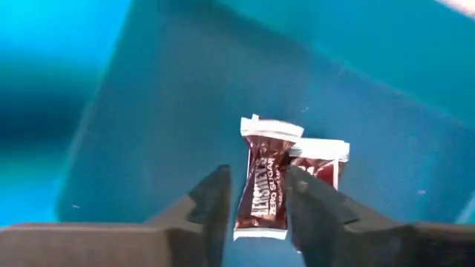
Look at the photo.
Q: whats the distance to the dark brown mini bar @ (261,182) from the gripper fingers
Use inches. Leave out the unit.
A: 0.5
